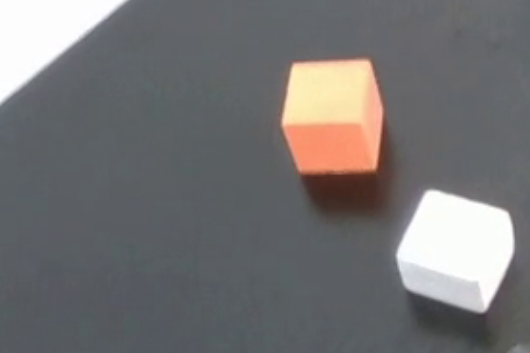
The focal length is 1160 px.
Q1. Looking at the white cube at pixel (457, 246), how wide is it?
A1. 42 millimetres

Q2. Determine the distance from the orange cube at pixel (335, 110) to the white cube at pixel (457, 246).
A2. 84 millimetres

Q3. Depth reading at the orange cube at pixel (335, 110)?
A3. 509 millimetres

